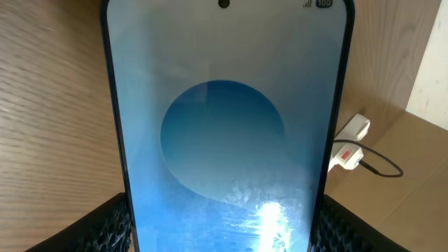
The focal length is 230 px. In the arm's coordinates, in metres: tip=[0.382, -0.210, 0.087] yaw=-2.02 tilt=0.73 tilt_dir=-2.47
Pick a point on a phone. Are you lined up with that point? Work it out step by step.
Phone: pixel (226, 66)
Going straight down, the gripper lands at: (223, 206)
Gap right in the image ≈ 0.012 m
Gap up in the image ≈ 0.054 m
Image right, in the arm's axes = (cos(yaw), sin(yaw)) = (cos(-2.02), sin(-2.02)) = (-0.434, -0.901)
Image up, in the arm's axes = (-sin(yaw), cos(yaw)) = (0.901, -0.434)
Move = gap right × image right + gap up × image up = 0.012 × (-0.434, -0.901) + 0.054 × (0.901, -0.434) = (0.043, -0.034) m
Goal = tip + move = (0.382, -0.210) + (0.043, -0.034) = (0.425, -0.244) m
Length of the move = √(0.043² + (-0.034)²) = 0.055 m
Lined up (within 0.02 m)? 0.055 ≥ 0.02, so no
